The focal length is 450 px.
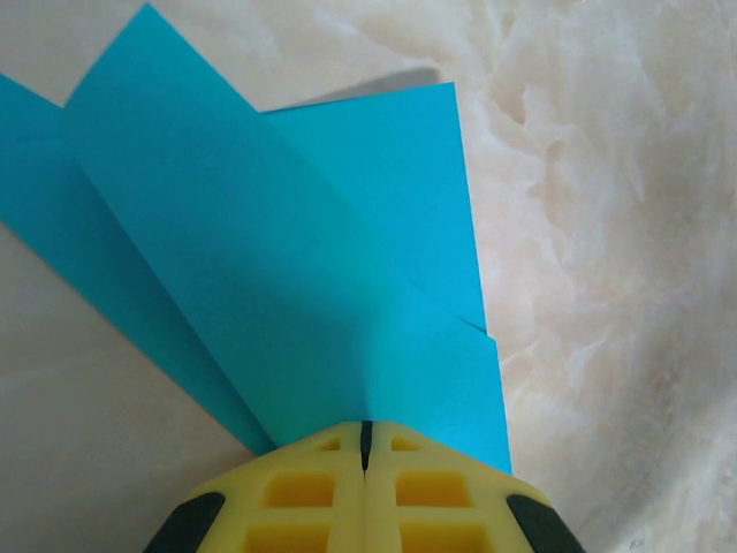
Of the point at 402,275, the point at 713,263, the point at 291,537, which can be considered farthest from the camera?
the point at 713,263

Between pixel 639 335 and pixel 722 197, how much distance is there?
0.273 ft

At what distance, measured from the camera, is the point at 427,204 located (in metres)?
0.095

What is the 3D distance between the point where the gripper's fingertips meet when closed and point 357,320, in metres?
0.027

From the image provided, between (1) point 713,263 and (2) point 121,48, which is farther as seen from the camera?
(1) point 713,263

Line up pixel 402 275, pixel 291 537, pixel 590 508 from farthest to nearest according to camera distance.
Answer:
pixel 590 508, pixel 402 275, pixel 291 537

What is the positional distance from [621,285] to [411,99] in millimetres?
107

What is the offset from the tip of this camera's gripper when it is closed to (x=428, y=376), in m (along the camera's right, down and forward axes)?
(0.014, -0.013, 0.008)

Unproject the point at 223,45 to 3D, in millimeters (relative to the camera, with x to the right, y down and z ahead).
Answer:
(-21, -37, 70)

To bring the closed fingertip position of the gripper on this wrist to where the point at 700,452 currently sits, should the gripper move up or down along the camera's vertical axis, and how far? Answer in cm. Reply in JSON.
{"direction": "down", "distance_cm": 4.9}

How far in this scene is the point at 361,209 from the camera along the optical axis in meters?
0.086

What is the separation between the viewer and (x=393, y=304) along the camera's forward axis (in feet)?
0.306

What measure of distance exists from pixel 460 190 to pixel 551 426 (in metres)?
0.083

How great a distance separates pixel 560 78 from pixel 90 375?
127 mm

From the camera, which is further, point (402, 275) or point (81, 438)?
point (402, 275)

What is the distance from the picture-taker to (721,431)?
23.1 cm

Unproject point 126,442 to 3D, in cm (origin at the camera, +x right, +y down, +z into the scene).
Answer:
(-3.6, 2.5, 7.0)

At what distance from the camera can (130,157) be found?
6.3 centimetres

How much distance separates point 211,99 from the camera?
68 mm

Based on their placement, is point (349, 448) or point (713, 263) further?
point (713, 263)

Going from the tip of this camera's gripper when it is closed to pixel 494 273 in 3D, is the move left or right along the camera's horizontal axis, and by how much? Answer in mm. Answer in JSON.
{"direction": "right", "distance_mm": 33}

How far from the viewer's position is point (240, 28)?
0.235ft

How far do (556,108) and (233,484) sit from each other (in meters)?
0.117

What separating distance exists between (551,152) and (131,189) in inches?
4.07

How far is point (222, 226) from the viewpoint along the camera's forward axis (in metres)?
0.072

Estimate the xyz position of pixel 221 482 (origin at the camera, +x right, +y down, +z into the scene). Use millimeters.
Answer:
(-21, 30, 67)

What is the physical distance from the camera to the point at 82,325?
0.211ft
